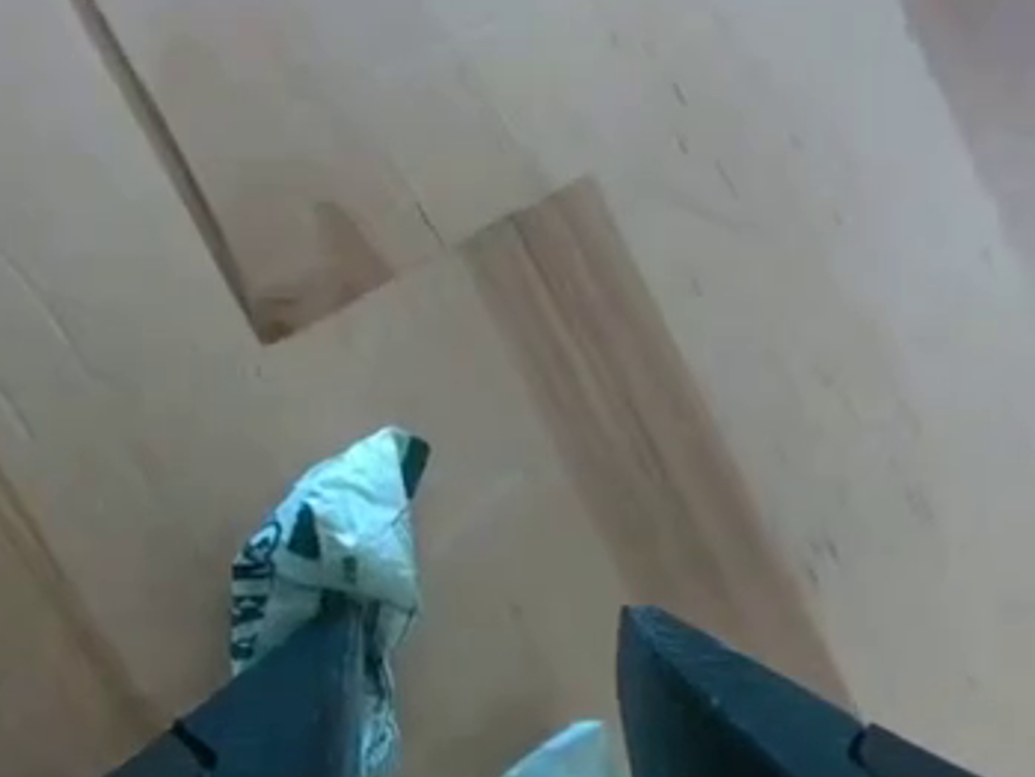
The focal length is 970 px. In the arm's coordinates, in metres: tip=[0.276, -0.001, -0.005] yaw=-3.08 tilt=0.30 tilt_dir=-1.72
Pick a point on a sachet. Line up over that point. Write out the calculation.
Sachet: at (339, 559)
Where the gripper would land: (503, 645)
Error right in the image ≈ -0.019 m
Error up in the image ≈ 0.012 m
Image right, in the arm's axes = (cos(yaw), sin(yaw)) = (cos(-3.08), sin(-3.08)) = (-0.998, -0.062)
Image up, in the arm's axes = (-sin(yaw), cos(yaw)) = (0.062, -0.998)
Move = error right × image right + error up × image up = -0.019 × (-0.998, -0.062) + 0.012 × (0.062, -0.998) = (0.020, -0.011) m
Goal = tip + move = (0.276, -0.001) + (0.020, -0.011) = (0.296, -0.012) m
Length of the move = √(0.020² + (-0.011)²) = 0.023 m
Lined up to begin with (within 0.02 m)? 0.023 ≥ 0.02, so no
